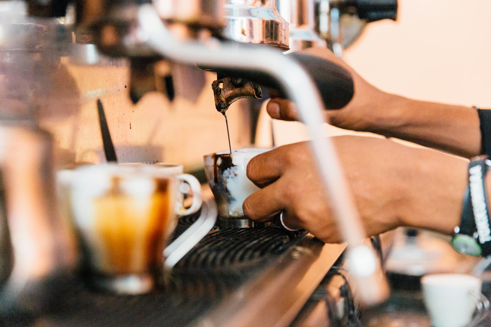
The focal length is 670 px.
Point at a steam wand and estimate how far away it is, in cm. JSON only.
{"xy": [310, 118], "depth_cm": 34.4}
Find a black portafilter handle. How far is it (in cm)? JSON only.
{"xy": [319, 74], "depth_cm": 48.3}
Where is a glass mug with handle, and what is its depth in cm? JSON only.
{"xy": [128, 220], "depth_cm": 39.3}
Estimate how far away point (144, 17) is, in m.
0.361
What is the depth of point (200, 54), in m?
0.359
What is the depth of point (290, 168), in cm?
58.6
